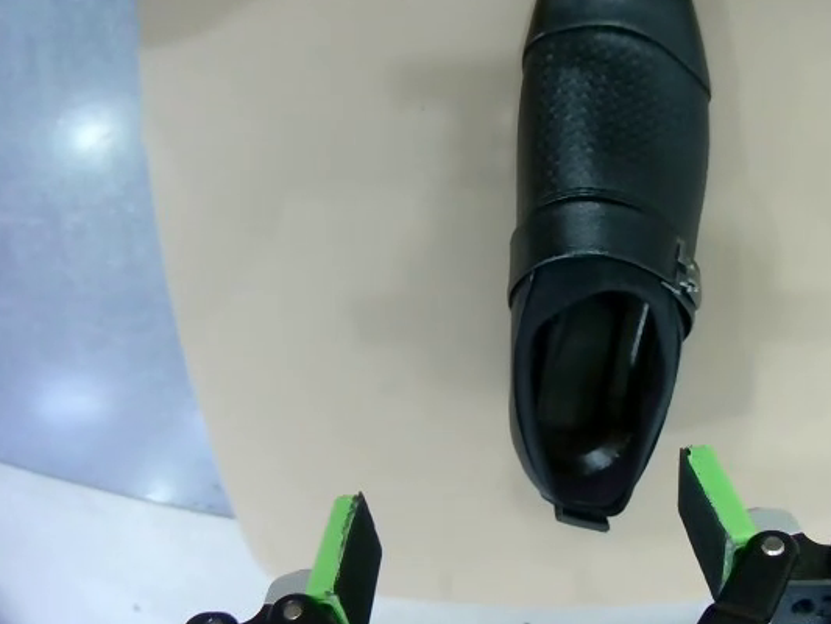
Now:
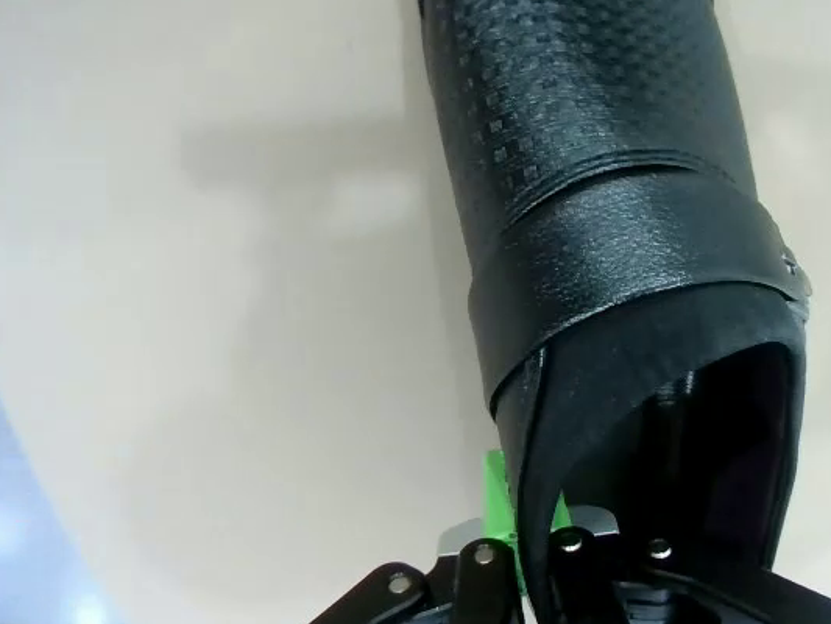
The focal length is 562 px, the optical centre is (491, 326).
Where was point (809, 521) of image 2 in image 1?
hidden
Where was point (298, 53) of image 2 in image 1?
[390, 113]
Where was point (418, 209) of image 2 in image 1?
[451, 219]
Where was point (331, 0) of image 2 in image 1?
[412, 82]
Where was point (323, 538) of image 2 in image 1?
[362, 415]
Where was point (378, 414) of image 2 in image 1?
[410, 339]
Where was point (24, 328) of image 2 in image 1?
[195, 244]
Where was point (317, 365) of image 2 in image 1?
[378, 302]
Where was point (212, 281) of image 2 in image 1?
[323, 240]
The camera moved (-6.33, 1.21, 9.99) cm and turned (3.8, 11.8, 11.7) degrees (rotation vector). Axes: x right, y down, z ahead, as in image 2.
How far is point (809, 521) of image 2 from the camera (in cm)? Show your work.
In image 1: hidden, so can't triangulate
Estimated depth ≈ 26.8 cm
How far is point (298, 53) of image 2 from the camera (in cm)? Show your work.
In image 1: (390, 113)
Lens distortion: too large to triangulate
Estimated depth ≈ 15.0 cm
